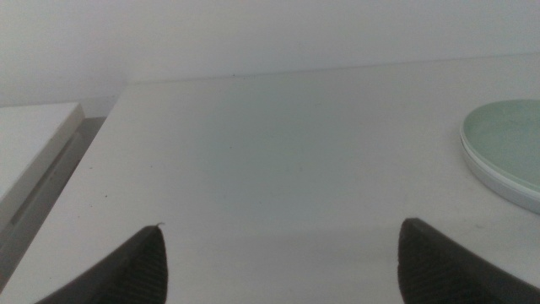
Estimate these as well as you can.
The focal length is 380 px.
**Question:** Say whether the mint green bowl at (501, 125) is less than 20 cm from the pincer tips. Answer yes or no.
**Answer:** no

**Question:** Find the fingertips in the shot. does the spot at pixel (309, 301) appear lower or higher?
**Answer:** lower

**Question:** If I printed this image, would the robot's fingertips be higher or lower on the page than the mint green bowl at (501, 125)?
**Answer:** lower

